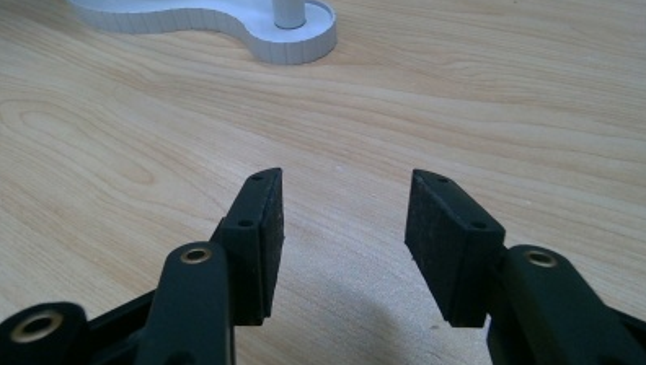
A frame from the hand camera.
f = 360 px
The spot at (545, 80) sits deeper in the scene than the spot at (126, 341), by 143 mm.
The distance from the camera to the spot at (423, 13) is 257 mm.
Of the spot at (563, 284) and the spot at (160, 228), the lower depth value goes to the spot at (563, 284).
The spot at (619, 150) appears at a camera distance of 170 mm.
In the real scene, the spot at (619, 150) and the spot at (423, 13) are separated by 154 mm, point to point.
